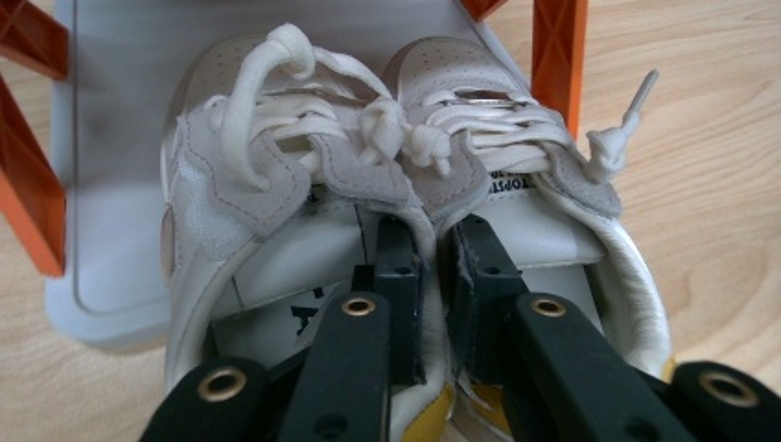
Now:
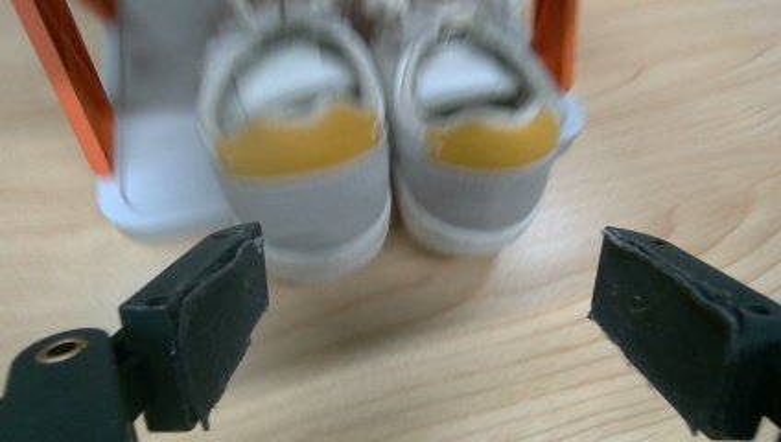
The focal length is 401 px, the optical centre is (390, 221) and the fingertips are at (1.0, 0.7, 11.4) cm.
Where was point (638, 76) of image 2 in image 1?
[642, 120]
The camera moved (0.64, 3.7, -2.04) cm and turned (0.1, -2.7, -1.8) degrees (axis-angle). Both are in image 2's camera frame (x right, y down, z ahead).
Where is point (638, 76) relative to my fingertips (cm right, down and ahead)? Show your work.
Same point in image 1: (642, 120)
Lens distortion: small
Without the rotation = (642, 120) rotated by (-0.1, 2.7, 1.8) degrees = (672, 126)
Disparity in y = 126 - 76 = 50 px
Pixels from centre = 126 - 221 = -95 px
Depth = (focal length · move down - pixels from centre · move ahead) / disparity = (401 · 3.7 - (-95) · (-2.04)) / 50 = (1483.7 - 193.8) / 50 = 1289.9 / 50 = 25.8 cm
Right of the camera ≈ 16.1 cm
Down from the camera ≈ -9.4 cm
From the fingertips = (right, down, depth) - fingertips = (16.1, -9.4, 25.8) - (1.0, 0.7, 11.4) = (15.1, -10.1, 14.4) cm
Between the fingers? no
